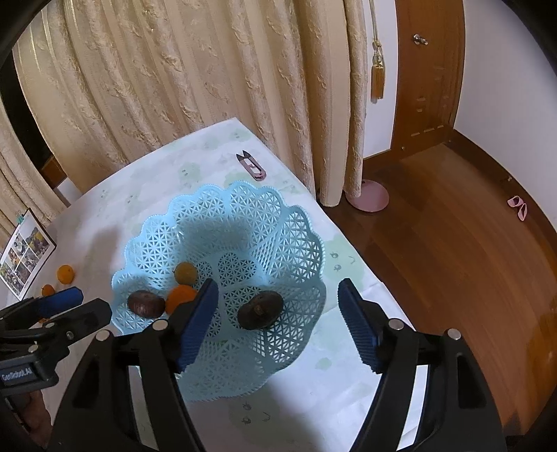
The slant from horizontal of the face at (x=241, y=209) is 51 degrees.
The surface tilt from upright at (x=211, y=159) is 90 degrees.
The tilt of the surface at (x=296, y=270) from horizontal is 47 degrees.
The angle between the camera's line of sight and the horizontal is 51 degrees.
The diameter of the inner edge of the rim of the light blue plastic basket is 20 centimeters.
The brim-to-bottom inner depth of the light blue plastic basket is 5 centimeters.
